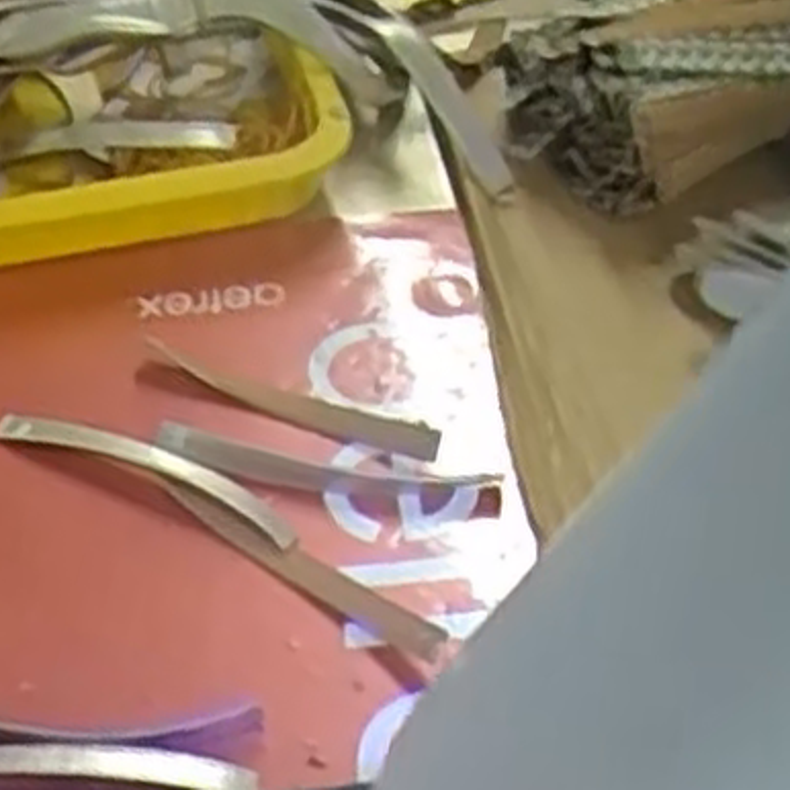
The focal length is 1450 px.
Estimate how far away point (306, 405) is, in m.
0.547
